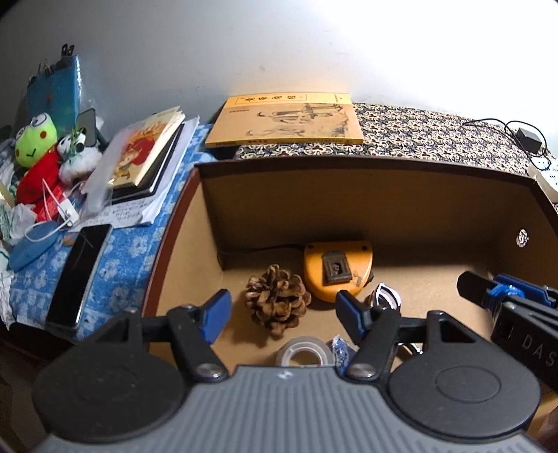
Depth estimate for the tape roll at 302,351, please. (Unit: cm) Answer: Roughly 19.1 cm from the viewpoint.
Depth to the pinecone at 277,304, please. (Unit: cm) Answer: I'd estimate 18.8 cm.
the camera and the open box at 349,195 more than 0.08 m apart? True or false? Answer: True.
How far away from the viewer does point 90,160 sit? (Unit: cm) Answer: Around 36.9 cm.
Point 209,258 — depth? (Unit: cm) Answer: Estimated at 20.6 cm.
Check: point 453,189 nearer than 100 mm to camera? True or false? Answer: False.
